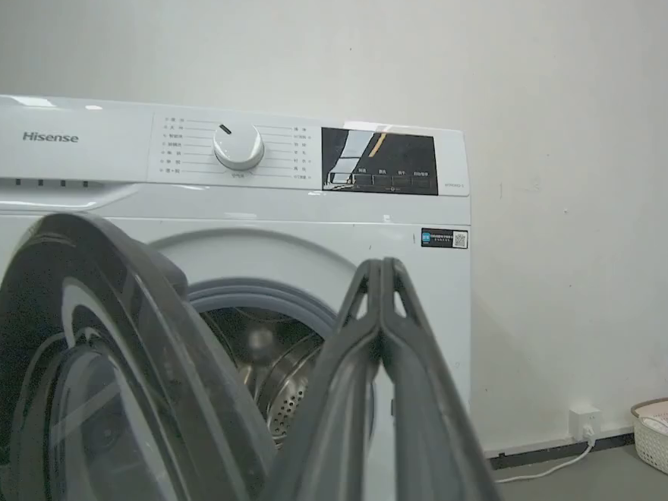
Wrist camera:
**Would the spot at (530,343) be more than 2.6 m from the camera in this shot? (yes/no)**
No

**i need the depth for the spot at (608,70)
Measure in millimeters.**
Roughly 1039 mm

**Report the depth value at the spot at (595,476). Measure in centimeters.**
Roughly 96.9 cm

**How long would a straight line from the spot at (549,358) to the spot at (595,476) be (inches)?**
Roughly 14.1 in

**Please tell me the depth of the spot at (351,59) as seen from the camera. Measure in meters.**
Roughly 1.002 m

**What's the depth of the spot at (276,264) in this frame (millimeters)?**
Roughly 462 mm

